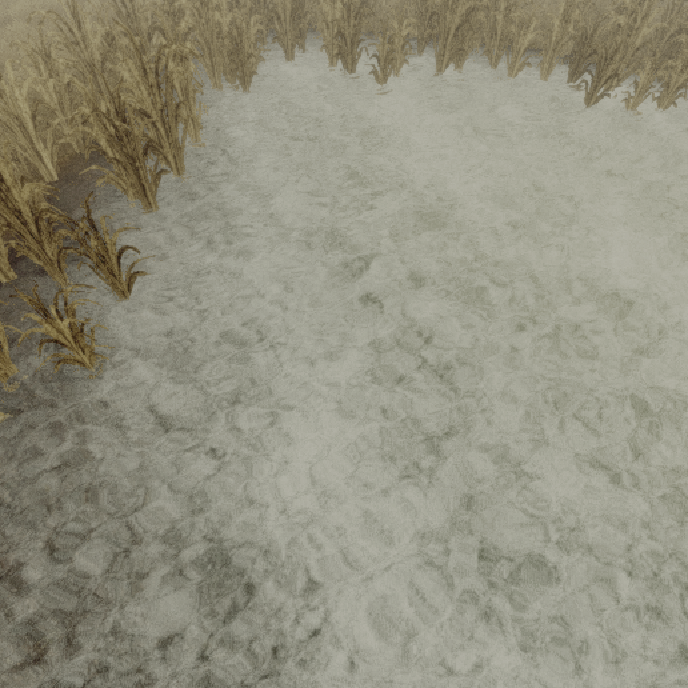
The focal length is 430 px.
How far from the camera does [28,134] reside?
232 inches

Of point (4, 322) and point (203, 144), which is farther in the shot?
point (203, 144)

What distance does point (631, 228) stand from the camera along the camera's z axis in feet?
21.0

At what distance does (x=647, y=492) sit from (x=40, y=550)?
535cm

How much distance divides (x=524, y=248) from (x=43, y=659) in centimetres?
661

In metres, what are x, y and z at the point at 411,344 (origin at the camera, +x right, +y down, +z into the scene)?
(0.80, 0.00, 4.95)

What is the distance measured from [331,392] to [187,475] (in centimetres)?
155

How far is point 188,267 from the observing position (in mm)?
5520

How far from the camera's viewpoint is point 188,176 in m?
6.69

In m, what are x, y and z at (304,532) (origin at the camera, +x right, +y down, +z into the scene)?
(-0.32, 1.60, 3.74)

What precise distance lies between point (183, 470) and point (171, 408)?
67cm

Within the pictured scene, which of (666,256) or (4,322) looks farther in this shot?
(666,256)

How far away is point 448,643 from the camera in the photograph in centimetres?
331

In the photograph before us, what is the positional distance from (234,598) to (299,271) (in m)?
3.63

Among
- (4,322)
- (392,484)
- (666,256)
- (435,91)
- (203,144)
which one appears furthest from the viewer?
(435,91)

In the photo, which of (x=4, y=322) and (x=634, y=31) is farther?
(x=634, y=31)

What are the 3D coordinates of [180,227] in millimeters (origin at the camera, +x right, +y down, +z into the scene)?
(-2250, -1632, 5975)

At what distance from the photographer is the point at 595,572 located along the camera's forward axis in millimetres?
3608

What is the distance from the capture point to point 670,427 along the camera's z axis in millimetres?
4435

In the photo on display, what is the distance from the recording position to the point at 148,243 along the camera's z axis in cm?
575

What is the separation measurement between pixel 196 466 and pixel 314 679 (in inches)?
75.6

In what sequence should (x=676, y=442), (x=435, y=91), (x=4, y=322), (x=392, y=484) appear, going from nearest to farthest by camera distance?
(x=392, y=484), (x=676, y=442), (x=4, y=322), (x=435, y=91)

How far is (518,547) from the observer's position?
3.72 metres
